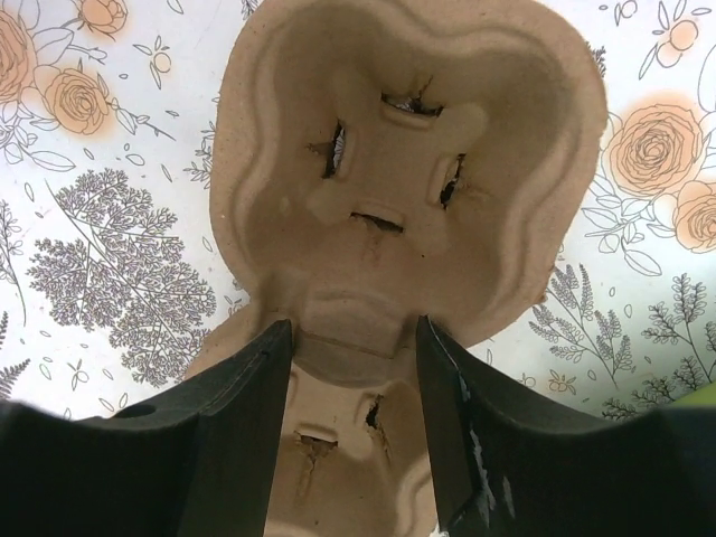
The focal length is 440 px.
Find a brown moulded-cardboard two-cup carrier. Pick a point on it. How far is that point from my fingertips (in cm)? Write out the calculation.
Where the fingertips would meet: pixel (354, 330), depth ~ 14.9 cm
Brown moulded-cardboard two-cup carrier: pixel (406, 144), depth ~ 16.1 cm
Ahead = object depth - fingertip depth = 16.1 - 14.9 = 1.2 cm
Right of the fingertips ~ 1.9 cm
Down from the fingertips ~ -6.6 cm
Distance = sqrt(ahead**2 + right**2 + down**2) = sqrt(1.2**2 + 1.9**2 + (-6.6)**2) = 7.0 cm
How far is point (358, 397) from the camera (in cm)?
19.9
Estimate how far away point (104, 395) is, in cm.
24.1
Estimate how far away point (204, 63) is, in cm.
18.5
